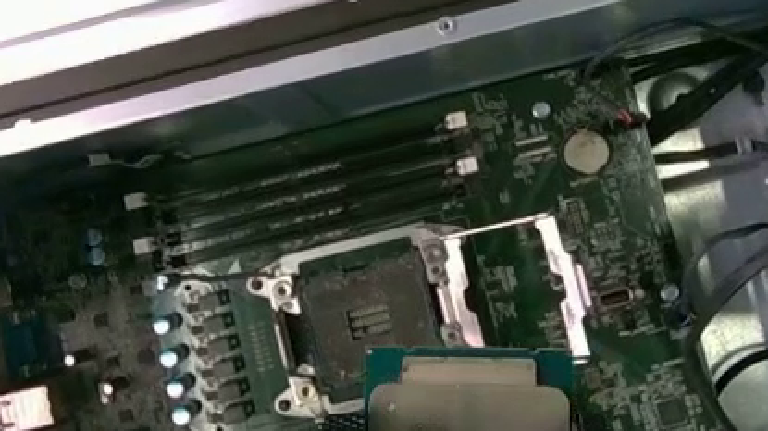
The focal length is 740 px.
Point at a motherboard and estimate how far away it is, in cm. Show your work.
Location: (197, 309)
Edge pixels: (3, 342), (678, 274)
Apparent size = sqrt((678 - 3)**2 + (342 - 274)**2) = 678 px
Actual size ~ 30.7 cm
Depth = focal length * actual size / apparent size = 740 * 30.7 / 678 = 33.5 cm
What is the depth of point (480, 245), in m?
0.336
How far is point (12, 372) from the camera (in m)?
0.325
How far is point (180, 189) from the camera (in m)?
0.337
